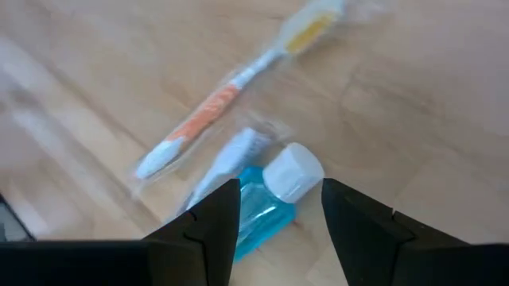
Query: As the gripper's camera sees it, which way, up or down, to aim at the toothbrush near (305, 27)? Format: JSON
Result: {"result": "up"}
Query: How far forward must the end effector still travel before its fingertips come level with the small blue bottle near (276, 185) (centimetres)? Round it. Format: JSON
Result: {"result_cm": 2}
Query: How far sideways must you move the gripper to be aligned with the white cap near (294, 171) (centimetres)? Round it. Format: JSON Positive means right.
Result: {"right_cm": 1}
